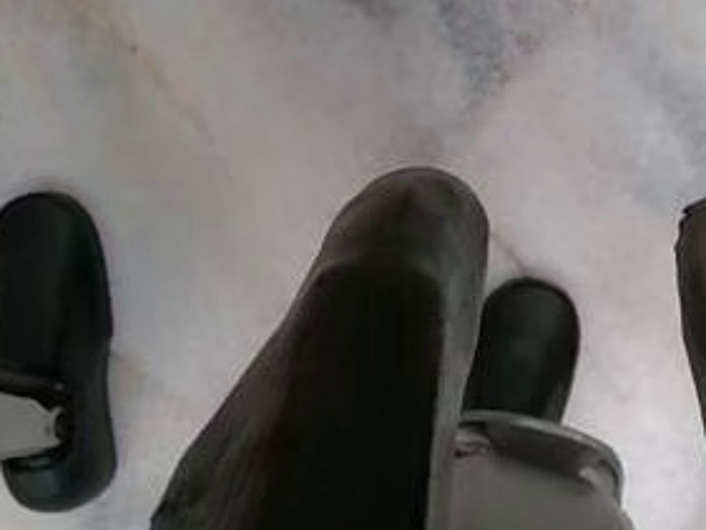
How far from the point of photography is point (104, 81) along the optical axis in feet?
2.182

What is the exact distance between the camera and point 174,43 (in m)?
0.658

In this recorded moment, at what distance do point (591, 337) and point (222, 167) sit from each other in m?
0.261

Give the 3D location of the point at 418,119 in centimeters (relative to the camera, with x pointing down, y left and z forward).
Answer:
(-9.3, -4.1, 64.5)

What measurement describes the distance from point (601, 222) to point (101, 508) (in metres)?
0.369

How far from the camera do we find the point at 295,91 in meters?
0.652

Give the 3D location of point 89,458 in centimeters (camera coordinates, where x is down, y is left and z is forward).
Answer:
(11.4, 15.5, 64.8)

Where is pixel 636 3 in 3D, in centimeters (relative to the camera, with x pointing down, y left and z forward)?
(-16.7, -18.0, 61.9)

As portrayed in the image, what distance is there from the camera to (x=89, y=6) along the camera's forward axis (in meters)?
0.661

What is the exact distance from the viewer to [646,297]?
63.9cm

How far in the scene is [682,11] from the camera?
0.616 metres

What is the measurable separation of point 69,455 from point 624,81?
40.3 centimetres

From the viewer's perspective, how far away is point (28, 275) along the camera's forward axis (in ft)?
2.101

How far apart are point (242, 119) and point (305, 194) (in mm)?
62

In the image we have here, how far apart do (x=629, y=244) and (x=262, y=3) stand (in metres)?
0.281

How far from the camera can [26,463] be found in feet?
2.027

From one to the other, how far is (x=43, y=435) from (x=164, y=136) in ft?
0.643

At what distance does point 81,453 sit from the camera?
0.640 meters
